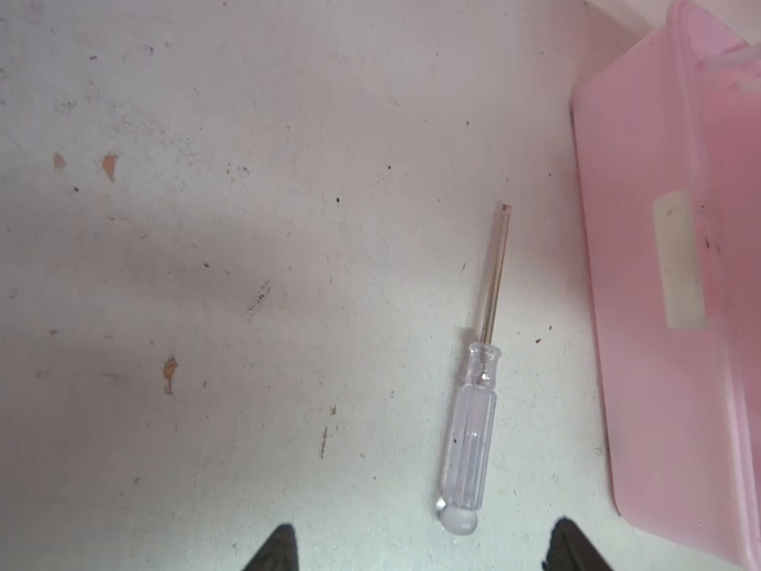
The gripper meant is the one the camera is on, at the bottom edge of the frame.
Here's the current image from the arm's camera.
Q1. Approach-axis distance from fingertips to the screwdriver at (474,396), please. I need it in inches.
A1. Around 3.5 in forward.

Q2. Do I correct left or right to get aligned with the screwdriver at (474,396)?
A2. Looks like right.

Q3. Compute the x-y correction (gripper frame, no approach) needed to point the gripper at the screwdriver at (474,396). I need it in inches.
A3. It's 1.0 in right and 1.1 in down in the gripper's frame.

